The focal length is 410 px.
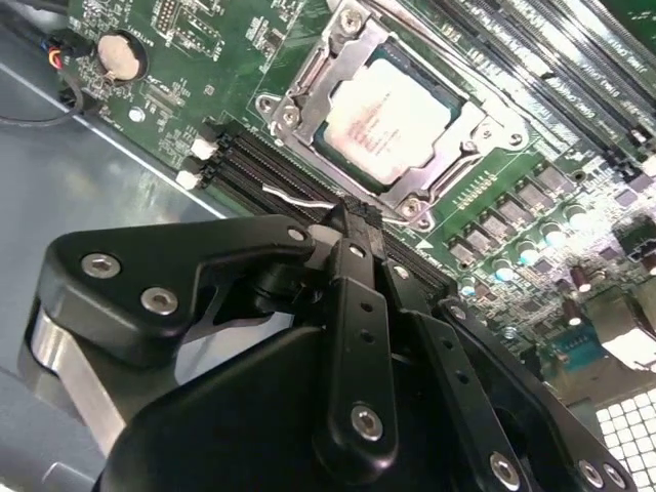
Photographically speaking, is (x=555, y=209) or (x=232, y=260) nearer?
(x=232, y=260)

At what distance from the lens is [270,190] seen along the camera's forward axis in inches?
8.15

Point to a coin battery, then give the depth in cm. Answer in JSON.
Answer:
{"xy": [121, 56], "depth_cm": 18.1}

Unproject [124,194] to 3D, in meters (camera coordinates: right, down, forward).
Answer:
(-0.097, -0.024, 0.194)

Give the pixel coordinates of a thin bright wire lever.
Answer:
[295,200]

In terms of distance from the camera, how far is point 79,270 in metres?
0.066

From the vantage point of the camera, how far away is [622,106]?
5.90 inches

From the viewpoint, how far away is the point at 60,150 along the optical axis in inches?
7.38

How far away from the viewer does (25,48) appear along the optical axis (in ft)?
0.690

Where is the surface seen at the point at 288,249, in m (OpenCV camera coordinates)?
(-0.010, 0.001, 0.107)

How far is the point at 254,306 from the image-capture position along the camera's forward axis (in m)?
0.107

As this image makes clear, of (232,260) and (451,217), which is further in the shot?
(451,217)

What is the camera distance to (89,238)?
0.239 feet

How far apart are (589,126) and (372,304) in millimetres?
127

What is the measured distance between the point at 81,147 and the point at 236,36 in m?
0.094

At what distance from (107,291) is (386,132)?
0.439 feet

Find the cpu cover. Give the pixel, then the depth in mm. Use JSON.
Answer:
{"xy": [309, 100], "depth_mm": 172}

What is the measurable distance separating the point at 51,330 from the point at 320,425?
48 mm

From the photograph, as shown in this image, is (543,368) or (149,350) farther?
(543,368)

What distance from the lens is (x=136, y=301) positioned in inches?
2.63
